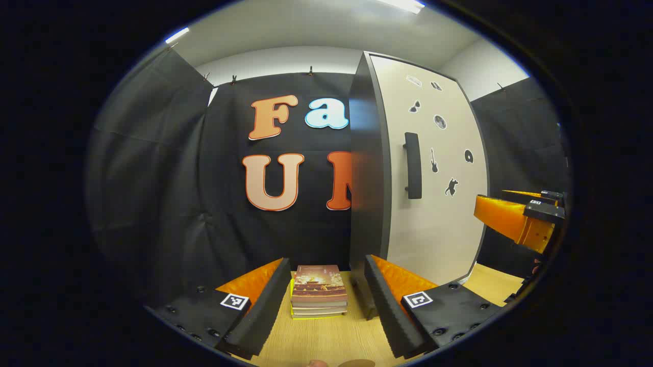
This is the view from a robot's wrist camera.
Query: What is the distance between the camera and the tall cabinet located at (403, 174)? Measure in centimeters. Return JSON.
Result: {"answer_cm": 31.4}
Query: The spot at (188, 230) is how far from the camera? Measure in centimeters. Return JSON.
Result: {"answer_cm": 62.3}
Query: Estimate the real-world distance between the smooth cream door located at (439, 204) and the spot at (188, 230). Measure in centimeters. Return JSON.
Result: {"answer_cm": 107.8}
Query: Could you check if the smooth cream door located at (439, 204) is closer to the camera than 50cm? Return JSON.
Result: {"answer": true}
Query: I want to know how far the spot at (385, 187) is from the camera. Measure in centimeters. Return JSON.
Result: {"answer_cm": 31.4}
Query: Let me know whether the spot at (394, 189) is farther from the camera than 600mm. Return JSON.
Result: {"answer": false}
